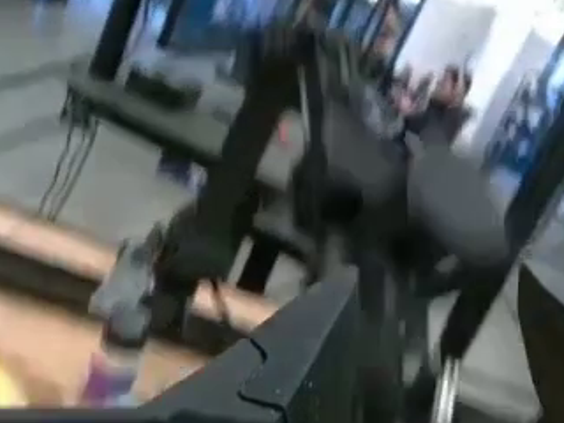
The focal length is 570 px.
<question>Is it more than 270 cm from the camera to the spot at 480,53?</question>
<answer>Yep</answer>
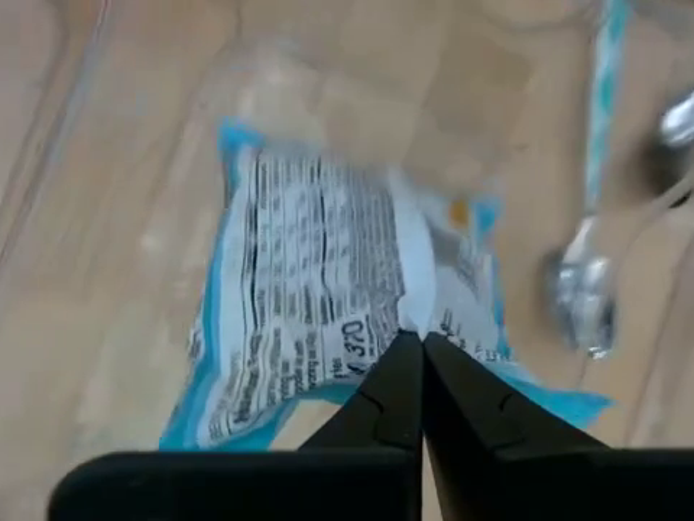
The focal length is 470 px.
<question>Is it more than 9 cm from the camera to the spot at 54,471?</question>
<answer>Yep</answer>
